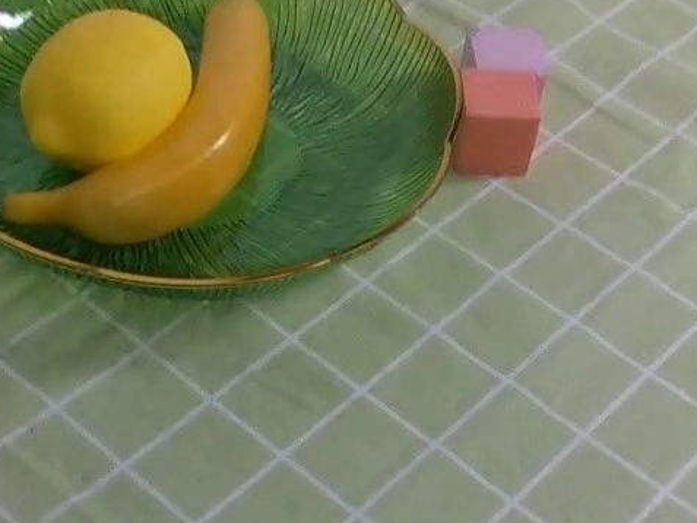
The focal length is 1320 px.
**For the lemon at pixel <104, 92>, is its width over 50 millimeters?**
Yes.

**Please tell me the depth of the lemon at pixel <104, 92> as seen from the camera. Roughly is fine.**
22 inches.

